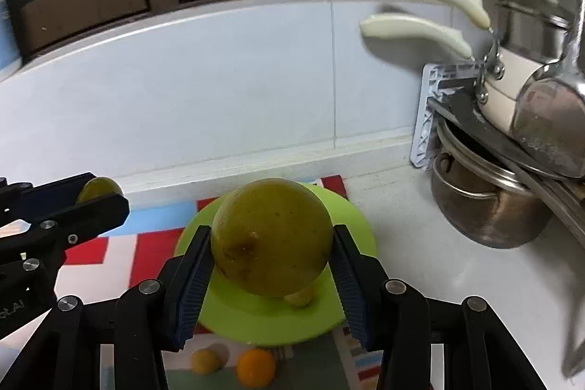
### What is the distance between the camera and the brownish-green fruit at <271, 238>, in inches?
Approximately 3.7in.

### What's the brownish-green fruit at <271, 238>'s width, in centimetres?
I'd say 4.6cm.

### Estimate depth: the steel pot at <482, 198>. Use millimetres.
233mm or so.

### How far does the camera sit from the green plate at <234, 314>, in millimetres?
I'd say 246mm.

